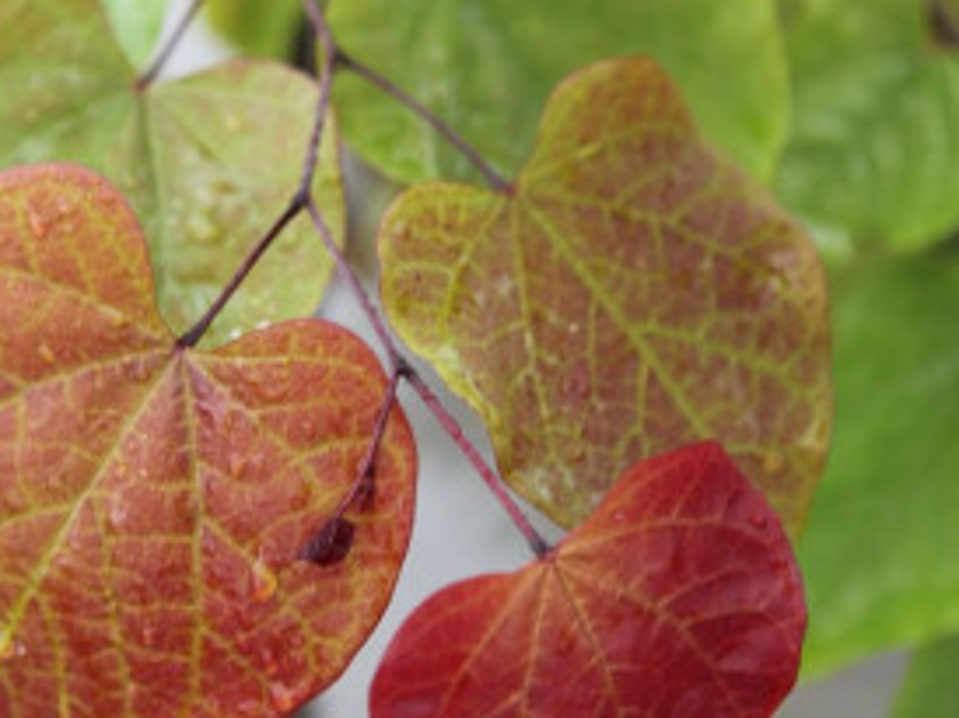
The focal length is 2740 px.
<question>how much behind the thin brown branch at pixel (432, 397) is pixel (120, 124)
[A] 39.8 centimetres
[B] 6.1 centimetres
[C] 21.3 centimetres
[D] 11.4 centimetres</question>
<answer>B</answer>
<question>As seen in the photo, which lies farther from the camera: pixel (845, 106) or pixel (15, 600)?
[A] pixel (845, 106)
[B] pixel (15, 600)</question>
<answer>A</answer>
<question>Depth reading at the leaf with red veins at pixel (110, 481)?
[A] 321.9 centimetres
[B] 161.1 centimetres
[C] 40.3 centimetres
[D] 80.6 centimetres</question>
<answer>C</answer>
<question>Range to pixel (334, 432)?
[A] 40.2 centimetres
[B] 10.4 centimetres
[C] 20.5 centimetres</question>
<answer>A</answer>
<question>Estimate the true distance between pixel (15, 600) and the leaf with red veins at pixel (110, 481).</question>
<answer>2.2 centimetres.</answer>
